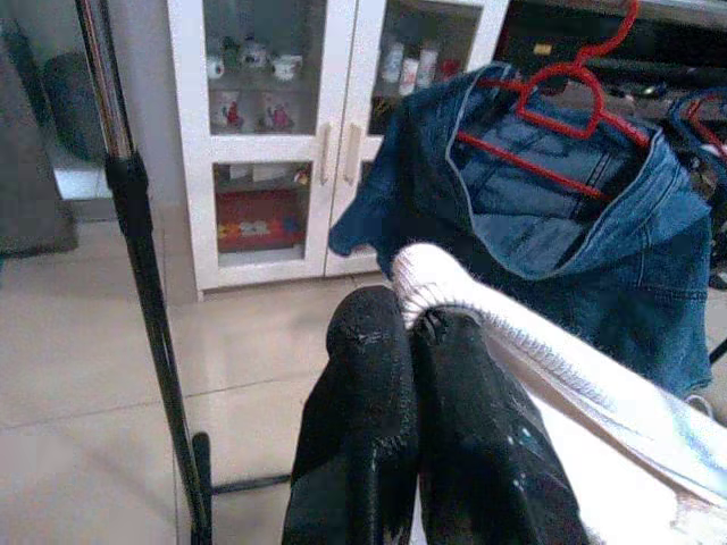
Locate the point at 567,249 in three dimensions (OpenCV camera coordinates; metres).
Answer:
(0.190, -0.024, 0.439)

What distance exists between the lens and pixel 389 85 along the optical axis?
3.588 feet

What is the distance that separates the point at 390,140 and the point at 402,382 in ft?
1.728

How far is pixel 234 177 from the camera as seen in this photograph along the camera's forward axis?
109.8 centimetres

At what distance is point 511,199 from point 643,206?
130 millimetres

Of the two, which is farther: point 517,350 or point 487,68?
point 487,68

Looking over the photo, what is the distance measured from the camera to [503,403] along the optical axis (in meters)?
0.064

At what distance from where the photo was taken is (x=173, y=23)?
833 millimetres

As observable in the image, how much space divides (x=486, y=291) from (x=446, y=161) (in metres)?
0.384

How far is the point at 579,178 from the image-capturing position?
461mm

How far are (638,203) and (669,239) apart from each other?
0.051 metres

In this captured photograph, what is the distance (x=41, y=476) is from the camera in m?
0.862

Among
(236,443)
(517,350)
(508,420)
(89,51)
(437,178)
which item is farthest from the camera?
(236,443)

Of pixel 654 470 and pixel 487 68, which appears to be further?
pixel 487 68

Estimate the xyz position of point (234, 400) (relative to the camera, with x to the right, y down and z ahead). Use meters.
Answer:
(-0.295, 0.277, 1.017)

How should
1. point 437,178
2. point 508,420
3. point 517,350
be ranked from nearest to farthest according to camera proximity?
point 508,420
point 517,350
point 437,178

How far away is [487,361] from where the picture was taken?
0.071 m

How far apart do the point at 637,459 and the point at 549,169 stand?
16.28 inches

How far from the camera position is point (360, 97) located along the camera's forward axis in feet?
3.388

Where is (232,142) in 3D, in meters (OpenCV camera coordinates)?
(-0.293, -0.284, 0.990)

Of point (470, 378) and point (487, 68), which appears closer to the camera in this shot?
point (470, 378)

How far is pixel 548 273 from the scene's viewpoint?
0.424m
